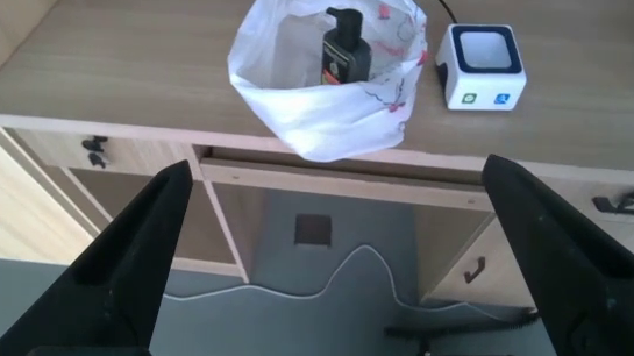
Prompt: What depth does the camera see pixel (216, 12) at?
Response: ~684 millimetres

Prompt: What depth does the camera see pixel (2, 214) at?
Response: ~829 millimetres

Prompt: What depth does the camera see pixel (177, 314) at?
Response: ~1061 millimetres

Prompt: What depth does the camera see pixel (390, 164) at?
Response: ~603 millimetres

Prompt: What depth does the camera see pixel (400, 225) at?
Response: ~1245 millimetres

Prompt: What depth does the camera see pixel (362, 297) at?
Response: ~1105 millimetres

